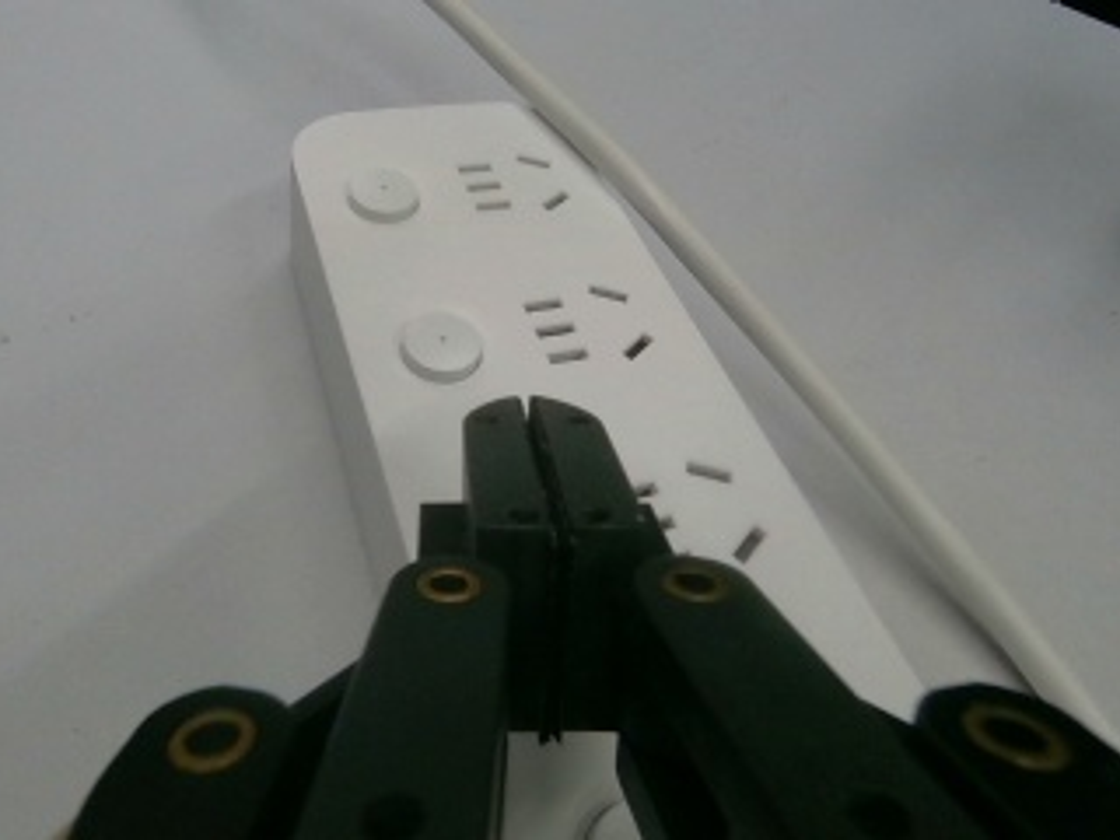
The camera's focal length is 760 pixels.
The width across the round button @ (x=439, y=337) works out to 1.4 centimeters.
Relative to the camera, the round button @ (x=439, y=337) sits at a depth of 13.5 centimeters.
